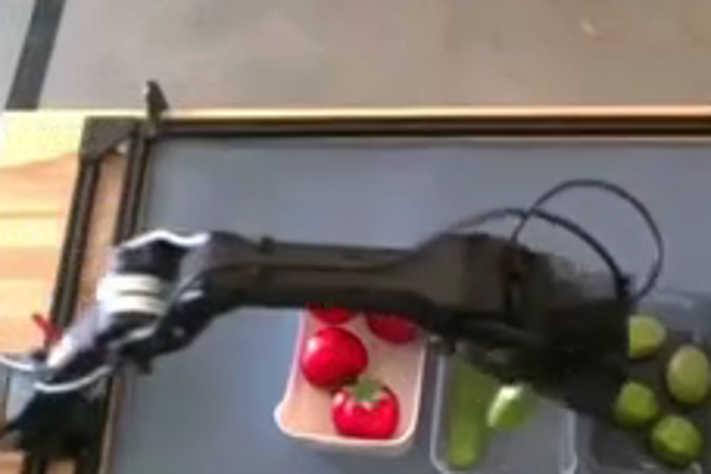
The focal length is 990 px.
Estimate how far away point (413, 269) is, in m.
0.716
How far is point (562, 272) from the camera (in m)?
0.877
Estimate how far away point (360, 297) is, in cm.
70.5
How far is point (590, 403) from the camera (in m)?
0.854
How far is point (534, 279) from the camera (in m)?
0.762
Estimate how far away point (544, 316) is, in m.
0.757
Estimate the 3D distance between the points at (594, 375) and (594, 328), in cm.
10.7
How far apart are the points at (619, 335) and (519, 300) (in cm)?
8.1
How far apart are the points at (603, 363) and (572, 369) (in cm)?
2.9
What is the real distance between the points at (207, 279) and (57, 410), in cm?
31.2
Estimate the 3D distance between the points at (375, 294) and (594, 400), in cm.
24.4
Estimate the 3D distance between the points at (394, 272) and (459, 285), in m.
0.048
